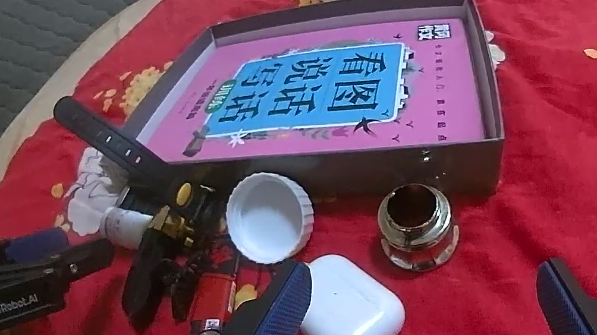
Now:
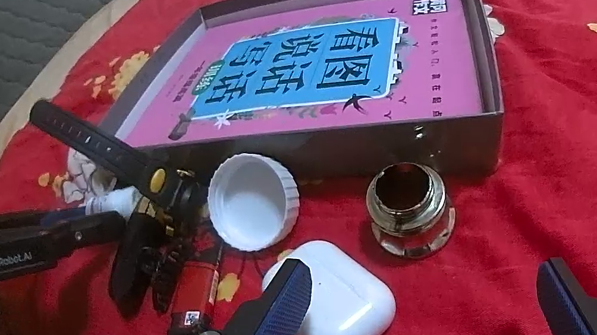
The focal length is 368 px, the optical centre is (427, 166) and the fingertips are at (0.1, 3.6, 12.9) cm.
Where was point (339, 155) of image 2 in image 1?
[350, 175]
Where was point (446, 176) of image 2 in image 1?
[451, 196]
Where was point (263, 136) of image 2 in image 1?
[277, 156]
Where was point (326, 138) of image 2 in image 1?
[338, 160]
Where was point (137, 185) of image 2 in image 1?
[163, 198]
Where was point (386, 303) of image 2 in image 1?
[396, 311]
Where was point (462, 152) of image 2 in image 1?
[465, 174]
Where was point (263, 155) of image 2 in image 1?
[280, 175]
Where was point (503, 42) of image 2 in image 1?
[504, 68]
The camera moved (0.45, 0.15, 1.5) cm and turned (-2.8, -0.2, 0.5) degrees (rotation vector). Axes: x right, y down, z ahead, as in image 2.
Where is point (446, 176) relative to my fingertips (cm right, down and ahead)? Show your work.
Same point in image 1: (451, 196)
Lens distortion: small
Corrected for the turn = (451, 196) rotated by (2.8, 0.2, -0.5) degrees = (452, 178)
Shift in x = 452 - 446 = 6 px, too small to triangulate
Depth ≈ 19.7 cm
Right of the camera = (x - centre x) * depth / focal length = (446 - 427) * 19.7 / 368 = 1.0 cm
Down from the camera = (y - centre y) * depth / focal length = (176 - 166) * 19.7 / 368 = 0.5 cm
From the fingertips = (right, down, depth) - fingertips = (1.0, 0.5, 19.7) - (0.1, 3.6, 12.9) = (0.9, -3.1, 6.8) cm
Between the fingers? no
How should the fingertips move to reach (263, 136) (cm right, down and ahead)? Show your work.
Same point in image 1: (277, 156)
Lens distortion: too large to triangulate
Depth ≈ 17.3 cm
Right of the camera ≈ -8.3 cm
Down from the camera ≈ -1.5 cm
From the fingertips = (right, down, depth) - fingertips = (-8.3, -1.5, 17.3) - (0.1, 3.6, 12.9) = (-8.4, -5.1, 4.4) cm
Between the fingers? no
